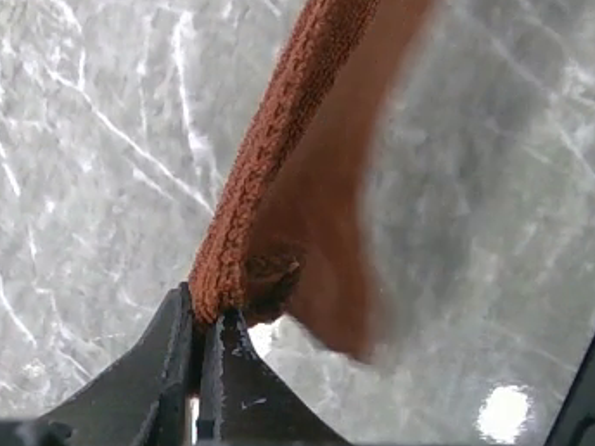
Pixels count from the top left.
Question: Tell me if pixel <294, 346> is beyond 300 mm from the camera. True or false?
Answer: true

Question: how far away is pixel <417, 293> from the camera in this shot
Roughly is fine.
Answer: 410 mm

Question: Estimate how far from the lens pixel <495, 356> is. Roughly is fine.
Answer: 400 mm

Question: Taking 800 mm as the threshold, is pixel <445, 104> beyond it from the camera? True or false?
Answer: false

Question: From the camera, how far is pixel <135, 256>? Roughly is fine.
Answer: 434 mm

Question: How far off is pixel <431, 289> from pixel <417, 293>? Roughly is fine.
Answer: 8 mm

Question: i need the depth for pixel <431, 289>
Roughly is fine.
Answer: 409 mm

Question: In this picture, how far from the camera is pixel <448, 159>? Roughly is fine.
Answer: 419 mm

